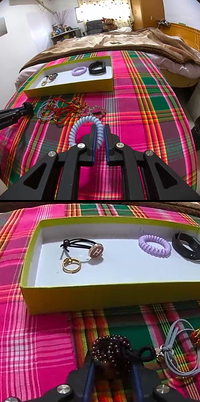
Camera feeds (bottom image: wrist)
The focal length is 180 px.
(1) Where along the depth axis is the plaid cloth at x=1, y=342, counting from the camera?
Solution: The range from the camera to the plaid cloth at x=1, y=342 is 13.4 cm.
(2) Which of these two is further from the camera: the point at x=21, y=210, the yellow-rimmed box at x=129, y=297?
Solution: Comparing how far the point at x=21, y=210 and the yellow-rimmed box at x=129, y=297 are from the camera, the farther is the point at x=21, y=210.
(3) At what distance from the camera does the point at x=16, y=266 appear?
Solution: The depth of the point at x=16, y=266 is 20.2 cm.
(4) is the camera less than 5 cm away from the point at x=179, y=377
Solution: No
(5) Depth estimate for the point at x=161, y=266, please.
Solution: The camera sees the point at x=161, y=266 at a depth of 21.8 cm.
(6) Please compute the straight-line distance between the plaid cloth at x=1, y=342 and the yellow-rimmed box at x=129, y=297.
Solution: Going straight from the plaid cloth at x=1, y=342 to the yellow-rimmed box at x=129, y=297 covers 12.2 cm.
